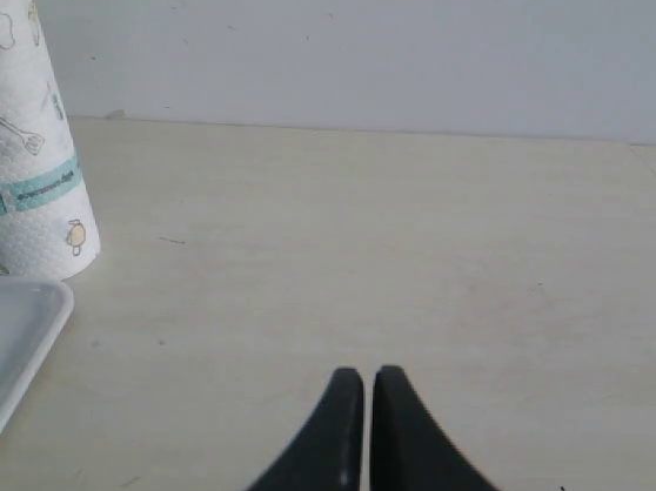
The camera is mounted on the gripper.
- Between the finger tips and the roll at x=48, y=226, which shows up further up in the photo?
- the roll at x=48, y=226
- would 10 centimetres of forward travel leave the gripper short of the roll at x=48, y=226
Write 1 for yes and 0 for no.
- 1
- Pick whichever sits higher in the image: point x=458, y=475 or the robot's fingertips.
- the robot's fingertips
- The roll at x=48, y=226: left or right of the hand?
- left
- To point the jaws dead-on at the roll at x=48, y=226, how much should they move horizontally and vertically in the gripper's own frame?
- left 21.4 centimetres; down 4.9 centimetres
